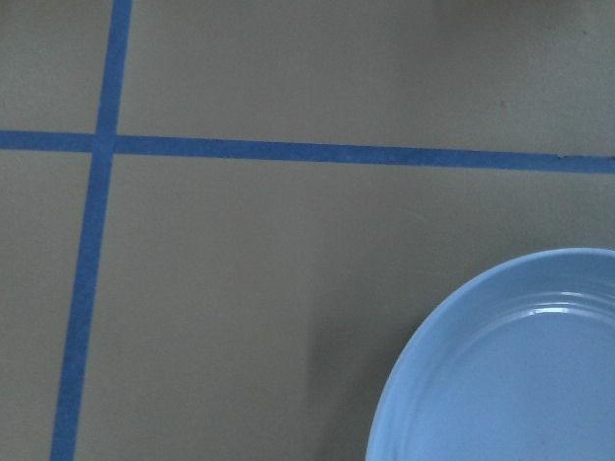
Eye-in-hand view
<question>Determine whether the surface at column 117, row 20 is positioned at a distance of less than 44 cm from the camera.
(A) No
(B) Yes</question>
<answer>(B)</answer>
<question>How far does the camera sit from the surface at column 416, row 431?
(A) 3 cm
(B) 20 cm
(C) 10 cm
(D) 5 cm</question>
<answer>(B)</answer>
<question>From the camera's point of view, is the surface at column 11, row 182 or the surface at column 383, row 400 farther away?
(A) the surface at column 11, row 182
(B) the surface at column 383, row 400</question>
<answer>(A)</answer>
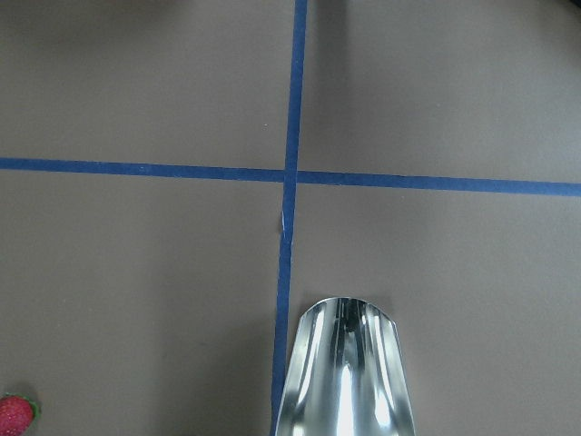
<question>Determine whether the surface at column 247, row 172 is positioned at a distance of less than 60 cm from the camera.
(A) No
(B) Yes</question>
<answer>(B)</answer>
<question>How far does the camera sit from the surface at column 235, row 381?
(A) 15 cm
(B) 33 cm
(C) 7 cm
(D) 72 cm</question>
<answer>(B)</answer>
